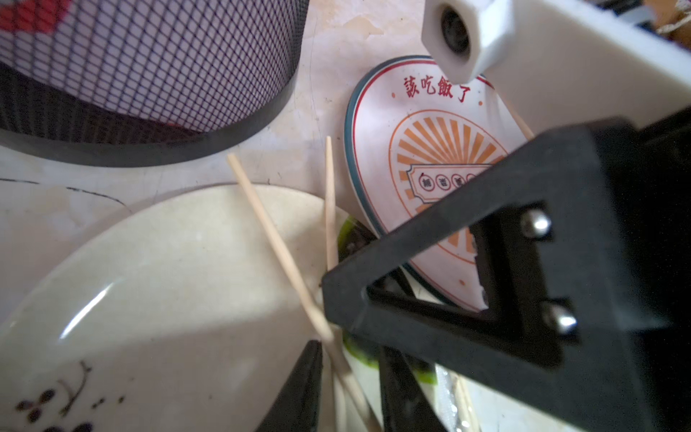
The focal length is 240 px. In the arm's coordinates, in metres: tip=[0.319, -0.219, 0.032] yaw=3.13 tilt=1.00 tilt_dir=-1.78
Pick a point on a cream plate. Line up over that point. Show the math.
Cream plate: at (150, 280)
Spot straight below the gripper: (340, 351)
Offset right in the image ≈ -0.080 m
Offset up in the image ≈ 0.024 m
Image right, in the arm's axes = (cos(yaw), sin(yaw)) = (cos(3.13), sin(3.13)) = (-1.000, 0.012)
Image up, in the arm's axes = (-sin(yaw), cos(yaw)) = (-0.012, -1.000)
Move = offset right × image right + offset up × image up = -0.080 × (-1.000, 0.012) + 0.024 × (-0.012, -1.000) = (0.080, -0.025) m
New position = tip + move = (0.319, -0.219) + (0.080, -0.025) = (0.399, -0.244) m
Length of the move = √(0.080² + (-0.025)²) = 0.084 m
Lined up already (within 0.02 m)? 0.084 ≥ 0.02, so no
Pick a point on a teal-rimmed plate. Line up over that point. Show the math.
Teal-rimmed plate: at (374, 122)
Spot straight below the gripper: (340, 351)
Offset right in the image ≈ 0.019 m
Offset up in the image ≈ 0.131 m
Image right, in the arm's axes = (cos(yaw), sin(yaw)) = (cos(3.13), sin(3.13)) = (-1.000, 0.012)
Image up, in the arm's axes = (-sin(yaw), cos(yaw)) = (-0.012, -1.000)
Move = offset right × image right + offset up × image up = 0.019 × (-1.000, 0.012) + 0.131 × (-0.012, -1.000) = (-0.021, -0.131) m
New position = tip + move = (0.319, -0.219) + (-0.021, -0.131) = (0.298, -0.350) m
Length of the move = √((-0.021)² + (-0.131)²) = 0.133 m
Lined up already (within 0.02 m)? 0.133 ≥ 0.02, so no
